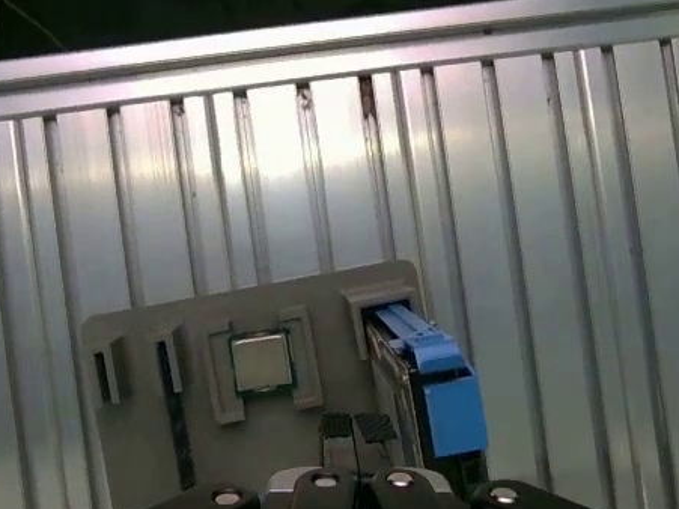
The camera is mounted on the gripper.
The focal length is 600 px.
If the blue strip and the small silver processor chip at pixel <261, 362> were packed into a tray keeping their left-to-right order from the photo, which end would the small silver processor chip at pixel <261, 362> go in, right or left?
left
From the camera's view, which side of the small silver processor chip at pixel <261, 362> should you push, right or left, to slide it away from the blue strip?
right
Should the photographer's focus distance for the small silver processor chip at pixel <261, 362> be set farther or nearer compared with that for the blue strip?
farther
